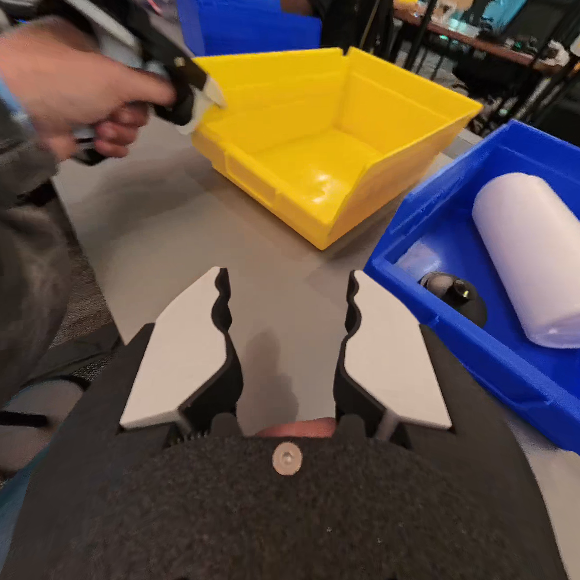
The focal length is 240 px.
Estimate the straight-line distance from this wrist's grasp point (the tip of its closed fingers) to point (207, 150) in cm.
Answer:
21.5

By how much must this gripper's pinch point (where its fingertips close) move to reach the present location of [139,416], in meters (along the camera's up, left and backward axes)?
(-0.041, 0.037, 0.083)

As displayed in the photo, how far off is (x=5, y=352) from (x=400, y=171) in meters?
0.341

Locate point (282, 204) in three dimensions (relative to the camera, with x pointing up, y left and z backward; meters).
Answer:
(0.082, 0.007, -0.236)

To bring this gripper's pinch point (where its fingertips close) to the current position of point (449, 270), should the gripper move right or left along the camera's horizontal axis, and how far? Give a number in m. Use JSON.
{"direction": "right", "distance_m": 0.181}

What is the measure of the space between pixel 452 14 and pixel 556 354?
2.936 meters

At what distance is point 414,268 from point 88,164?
1.109 feet

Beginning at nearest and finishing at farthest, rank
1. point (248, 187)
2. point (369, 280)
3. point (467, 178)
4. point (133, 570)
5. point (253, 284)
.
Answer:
point (133, 570), point (369, 280), point (253, 284), point (248, 187), point (467, 178)

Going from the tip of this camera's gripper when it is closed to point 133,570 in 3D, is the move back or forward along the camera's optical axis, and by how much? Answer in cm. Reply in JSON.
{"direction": "back", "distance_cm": 10.6}

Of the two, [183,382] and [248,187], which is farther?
[248,187]

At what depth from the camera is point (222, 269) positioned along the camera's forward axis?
12.0cm

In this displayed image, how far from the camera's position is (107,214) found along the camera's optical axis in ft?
0.787

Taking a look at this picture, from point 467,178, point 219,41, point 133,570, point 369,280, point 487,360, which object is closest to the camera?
point 133,570

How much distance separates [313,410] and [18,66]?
0.282m

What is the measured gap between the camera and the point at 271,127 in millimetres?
338

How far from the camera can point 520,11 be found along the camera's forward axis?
2.060 meters

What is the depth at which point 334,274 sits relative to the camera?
0.245m

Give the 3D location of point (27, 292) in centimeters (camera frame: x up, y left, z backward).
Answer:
(-0.2, 17.6, -16.3)

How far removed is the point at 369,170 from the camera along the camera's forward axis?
0.180 metres

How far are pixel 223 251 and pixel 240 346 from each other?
0.100 meters

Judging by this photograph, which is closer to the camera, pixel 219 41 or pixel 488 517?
pixel 488 517

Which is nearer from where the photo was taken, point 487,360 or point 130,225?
point 487,360

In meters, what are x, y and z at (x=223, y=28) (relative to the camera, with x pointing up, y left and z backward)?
(0.535, 0.135, -0.497)

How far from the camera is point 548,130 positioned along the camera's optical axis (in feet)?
3.978

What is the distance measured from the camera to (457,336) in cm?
17.3

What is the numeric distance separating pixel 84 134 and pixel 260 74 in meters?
0.201

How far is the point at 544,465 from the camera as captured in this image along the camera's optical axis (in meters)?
0.173
